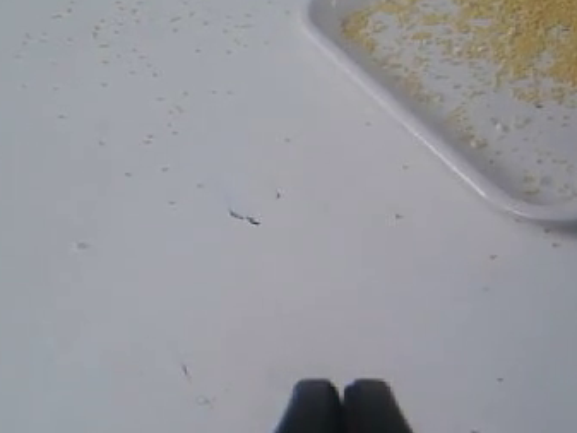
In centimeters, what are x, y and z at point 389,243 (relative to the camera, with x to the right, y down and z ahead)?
(3.7, 1.0, 30.6)

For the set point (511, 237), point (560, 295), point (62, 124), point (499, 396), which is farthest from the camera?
point (62, 124)

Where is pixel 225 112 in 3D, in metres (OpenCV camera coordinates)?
(-0.028, -0.046, 0.376)

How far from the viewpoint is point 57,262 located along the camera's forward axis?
0.325 m

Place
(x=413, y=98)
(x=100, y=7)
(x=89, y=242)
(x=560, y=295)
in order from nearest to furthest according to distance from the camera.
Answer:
(x=560, y=295), (x=89, y=242), (x=413, y=98), (x=100, y=7)

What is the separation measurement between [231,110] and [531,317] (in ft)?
0.547

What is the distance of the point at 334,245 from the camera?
310 millimetres

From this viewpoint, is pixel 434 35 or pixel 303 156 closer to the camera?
pixel 303 156

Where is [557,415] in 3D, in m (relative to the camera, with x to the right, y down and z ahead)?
(0.080, 0.059, 0.249)

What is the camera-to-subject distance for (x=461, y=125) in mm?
344

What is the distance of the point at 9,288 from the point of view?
320 millimetres

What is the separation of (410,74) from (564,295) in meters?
0.136

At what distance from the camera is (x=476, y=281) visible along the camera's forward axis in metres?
0.288

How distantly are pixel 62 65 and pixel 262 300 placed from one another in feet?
0.627

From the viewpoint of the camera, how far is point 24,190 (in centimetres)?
35.8

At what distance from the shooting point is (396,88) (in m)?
0.368

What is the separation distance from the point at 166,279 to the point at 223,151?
0.071 metres

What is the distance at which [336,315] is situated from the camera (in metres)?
0.287

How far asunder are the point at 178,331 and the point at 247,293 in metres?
0.027

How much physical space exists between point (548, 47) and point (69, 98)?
0.723ft

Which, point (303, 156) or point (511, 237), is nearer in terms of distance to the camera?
point (511, 237)

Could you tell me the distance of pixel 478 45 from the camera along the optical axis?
37.8cm

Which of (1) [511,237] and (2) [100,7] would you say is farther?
(2) [100,7]
